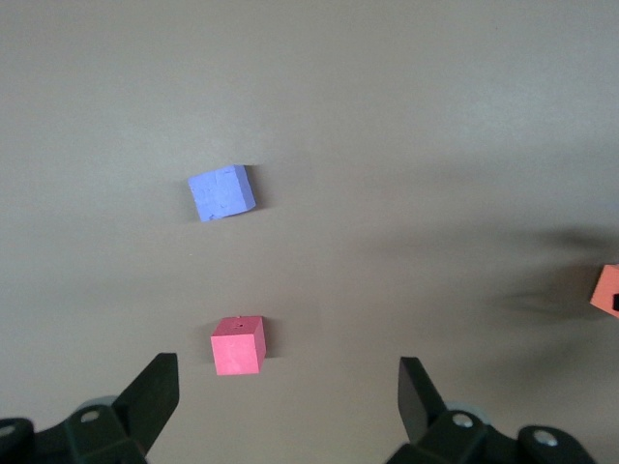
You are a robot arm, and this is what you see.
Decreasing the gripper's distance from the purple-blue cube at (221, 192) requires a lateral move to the left.
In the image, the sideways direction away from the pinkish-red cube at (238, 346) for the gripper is right.
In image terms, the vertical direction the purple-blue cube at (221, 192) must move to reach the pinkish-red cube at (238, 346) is down.
